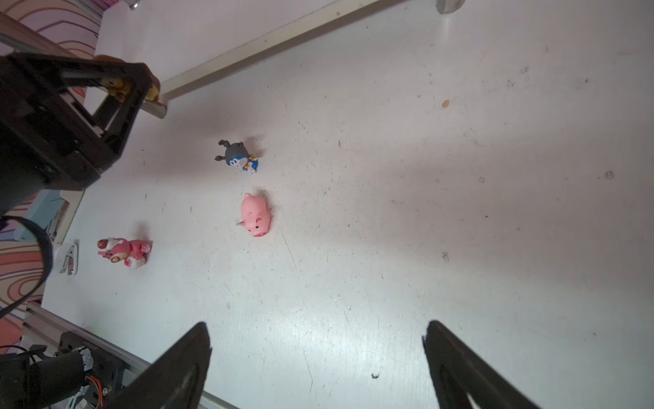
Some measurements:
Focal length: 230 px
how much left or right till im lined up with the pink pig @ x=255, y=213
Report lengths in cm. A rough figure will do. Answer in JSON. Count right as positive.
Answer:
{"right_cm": -7}
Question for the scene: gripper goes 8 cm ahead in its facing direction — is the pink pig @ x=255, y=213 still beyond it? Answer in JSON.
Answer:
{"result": true}
